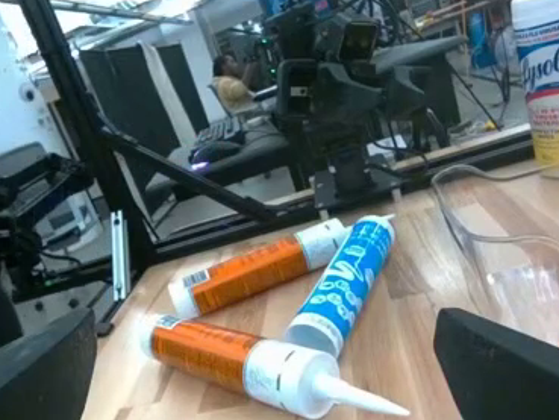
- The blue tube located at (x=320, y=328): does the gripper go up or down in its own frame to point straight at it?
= down
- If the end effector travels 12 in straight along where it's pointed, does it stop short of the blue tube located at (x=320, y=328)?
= No.
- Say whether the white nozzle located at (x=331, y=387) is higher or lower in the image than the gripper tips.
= Lower.
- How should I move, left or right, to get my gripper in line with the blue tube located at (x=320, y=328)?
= right
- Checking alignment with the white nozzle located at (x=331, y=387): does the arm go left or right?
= right
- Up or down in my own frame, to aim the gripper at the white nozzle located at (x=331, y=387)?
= down
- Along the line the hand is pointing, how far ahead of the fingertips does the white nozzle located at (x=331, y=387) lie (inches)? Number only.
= 7.4
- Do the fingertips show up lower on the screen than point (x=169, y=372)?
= No.
